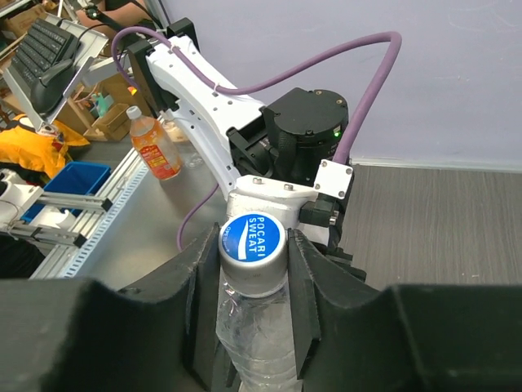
Prompt: Trading the positions of the white bottle cap near (253, 238) and the seemingly plastic bottle near (152, 144), which of them, the seemingly plastic bottle near (152, 144) or the white bottle cap near (253, 238), moves to the right?
Response: The seemingly plastic bottle.

Prompt: Sliding the white bottle cap near (253, 238) straight sideways in the image until it meets the seemingly plastic bottle near (152, 144), which direction would it travel: right or left?
Response: Left.

Prompt: Suppose you list the objects from nearest to farthest relative to the camera. Is the white bottle cap near (253, 238) listed later than the seemingly plastic bottle near (152, 144)?
Response: No.

